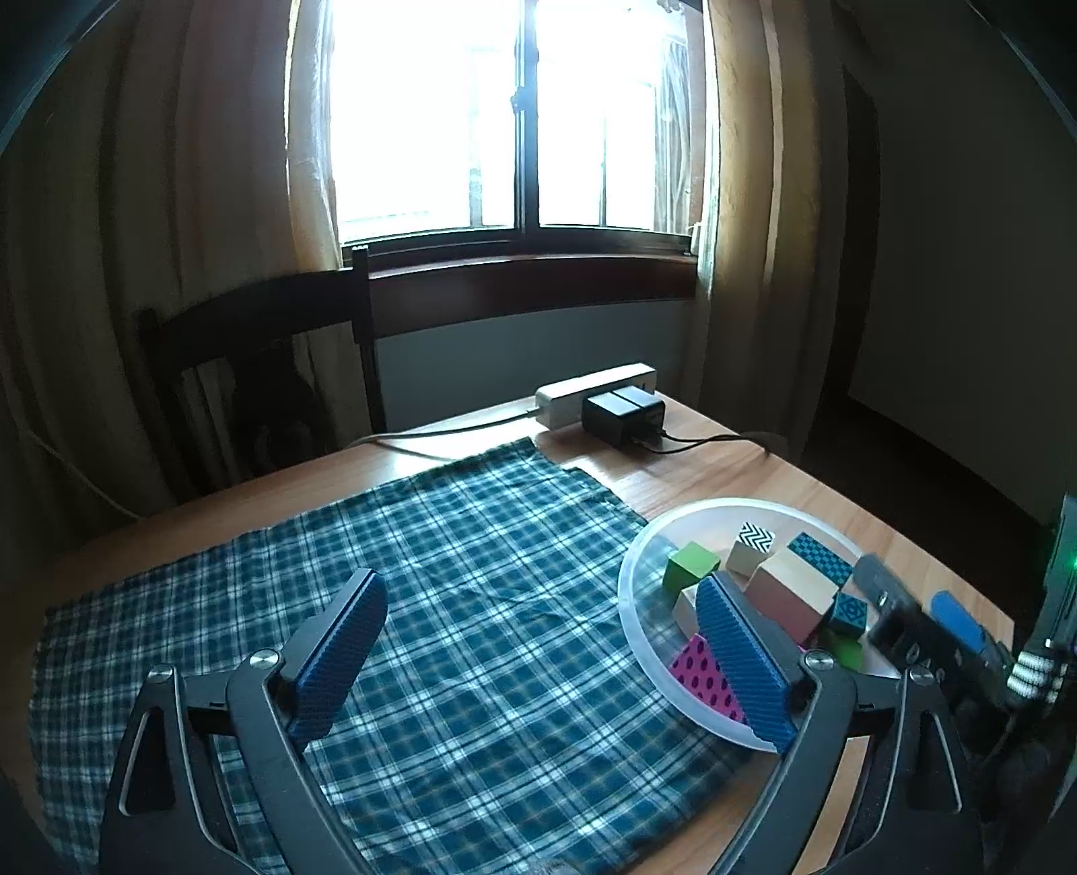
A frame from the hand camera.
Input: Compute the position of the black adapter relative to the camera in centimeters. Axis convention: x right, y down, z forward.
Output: (9.7, -4.6, 45.0)
